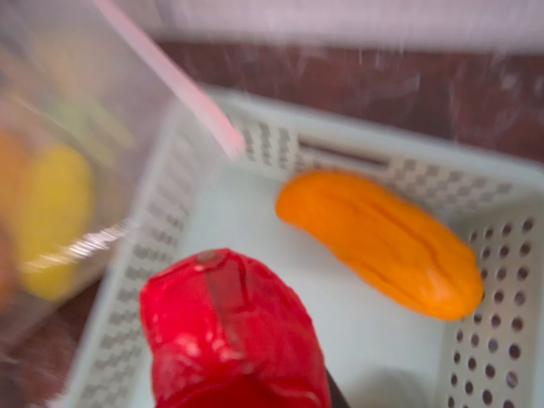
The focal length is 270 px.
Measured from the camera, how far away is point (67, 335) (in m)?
0.240

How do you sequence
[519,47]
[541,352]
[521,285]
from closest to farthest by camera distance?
[541,352] < [521,285] < [519,47]

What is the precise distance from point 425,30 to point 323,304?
303 mm

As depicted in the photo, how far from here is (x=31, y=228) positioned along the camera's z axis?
0.706ft

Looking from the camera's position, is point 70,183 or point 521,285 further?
point 70,183

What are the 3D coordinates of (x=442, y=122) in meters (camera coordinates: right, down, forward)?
(0.166, -0.074, 0.287)

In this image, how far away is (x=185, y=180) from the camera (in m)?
0.219

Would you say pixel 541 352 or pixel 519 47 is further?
pixel 519 47

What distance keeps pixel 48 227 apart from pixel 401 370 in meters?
0.310

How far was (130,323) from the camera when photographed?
0.636 feet

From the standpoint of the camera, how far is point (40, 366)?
233 mm

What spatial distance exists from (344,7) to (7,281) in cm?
40.5

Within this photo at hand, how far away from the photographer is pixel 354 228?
0.675 ft

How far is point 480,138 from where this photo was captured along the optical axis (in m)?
0.281

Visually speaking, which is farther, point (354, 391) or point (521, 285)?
point (354, 391)

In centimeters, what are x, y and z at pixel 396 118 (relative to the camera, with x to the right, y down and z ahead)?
(12.3, -8.0, 28.9)

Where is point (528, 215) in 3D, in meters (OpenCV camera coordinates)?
(0.167, 0.007, 0.194)

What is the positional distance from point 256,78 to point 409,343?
278 millimetres

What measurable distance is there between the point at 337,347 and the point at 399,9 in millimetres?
330

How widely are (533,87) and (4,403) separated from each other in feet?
1.888

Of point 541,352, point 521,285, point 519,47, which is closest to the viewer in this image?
point 541,352

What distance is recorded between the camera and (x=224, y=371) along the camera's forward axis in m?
0.059

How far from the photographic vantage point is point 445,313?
0.194 metres
